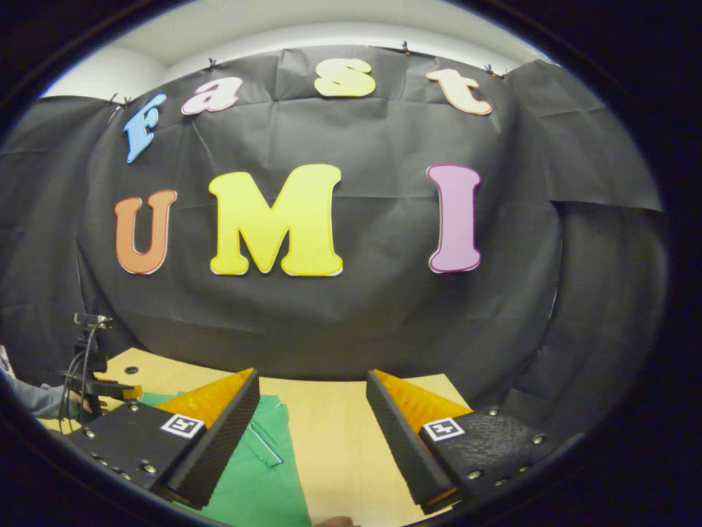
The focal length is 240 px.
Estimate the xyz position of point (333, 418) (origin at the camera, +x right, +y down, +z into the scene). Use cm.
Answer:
(-2.6, 40.8, 43.2)

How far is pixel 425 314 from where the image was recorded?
0.573 meters

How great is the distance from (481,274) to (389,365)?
0.383 m

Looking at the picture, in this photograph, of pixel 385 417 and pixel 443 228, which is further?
pixel 443 228

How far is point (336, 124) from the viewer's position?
1.810ft

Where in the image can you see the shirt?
[264, 468]

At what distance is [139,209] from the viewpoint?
50.8 cm

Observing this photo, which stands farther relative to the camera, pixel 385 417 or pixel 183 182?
pixel 183 182

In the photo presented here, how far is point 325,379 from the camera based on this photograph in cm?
59.9

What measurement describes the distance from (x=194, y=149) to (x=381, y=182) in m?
0.575

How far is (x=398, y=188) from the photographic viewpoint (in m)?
0.549

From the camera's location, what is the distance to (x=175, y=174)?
518 mm

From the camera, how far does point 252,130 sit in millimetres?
531

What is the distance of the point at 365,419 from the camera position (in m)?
0.432

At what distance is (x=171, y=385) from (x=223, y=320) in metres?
0.292

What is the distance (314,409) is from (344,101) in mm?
970

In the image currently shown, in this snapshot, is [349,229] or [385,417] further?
[349,229]

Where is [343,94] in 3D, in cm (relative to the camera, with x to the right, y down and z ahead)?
(0.4, -59.9, 55.0)
